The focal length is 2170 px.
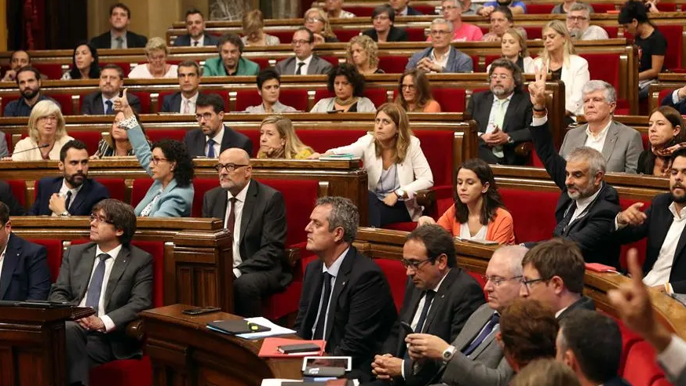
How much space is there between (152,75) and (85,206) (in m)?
4.64

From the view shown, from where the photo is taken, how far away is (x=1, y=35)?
15.2 meters

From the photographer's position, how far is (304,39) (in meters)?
12.7

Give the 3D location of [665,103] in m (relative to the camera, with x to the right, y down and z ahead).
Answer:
(1.52, -0.42, 10.20)

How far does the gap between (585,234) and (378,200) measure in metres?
2.33

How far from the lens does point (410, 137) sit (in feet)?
30.3

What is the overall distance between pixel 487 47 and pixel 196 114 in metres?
2.81

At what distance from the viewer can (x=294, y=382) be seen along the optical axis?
16.4ft

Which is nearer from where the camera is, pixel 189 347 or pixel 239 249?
pixel 189 347

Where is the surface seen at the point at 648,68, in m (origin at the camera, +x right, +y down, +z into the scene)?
(1.76, -0.71, 12.45)

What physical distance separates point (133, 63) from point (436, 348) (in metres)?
9.18

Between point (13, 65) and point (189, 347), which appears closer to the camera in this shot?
point (189, 347)

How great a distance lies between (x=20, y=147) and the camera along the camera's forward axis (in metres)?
10.3

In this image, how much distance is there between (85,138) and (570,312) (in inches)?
274

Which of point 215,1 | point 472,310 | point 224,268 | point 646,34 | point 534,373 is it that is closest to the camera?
point 534,373

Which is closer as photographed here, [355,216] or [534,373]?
[534,373]

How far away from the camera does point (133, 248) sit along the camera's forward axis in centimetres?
738

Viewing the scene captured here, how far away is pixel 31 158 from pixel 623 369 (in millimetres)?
6045

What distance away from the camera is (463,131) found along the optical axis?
9.64 meters

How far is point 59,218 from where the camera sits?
7825mm

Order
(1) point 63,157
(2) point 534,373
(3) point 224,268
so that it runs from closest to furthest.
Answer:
1. (2) point 534,373
2. (3) point 224,268
3. (1) point 63,157

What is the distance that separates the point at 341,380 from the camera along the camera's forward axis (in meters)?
4.98

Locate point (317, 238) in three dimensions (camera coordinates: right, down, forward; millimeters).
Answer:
(-76, 134, 6453)
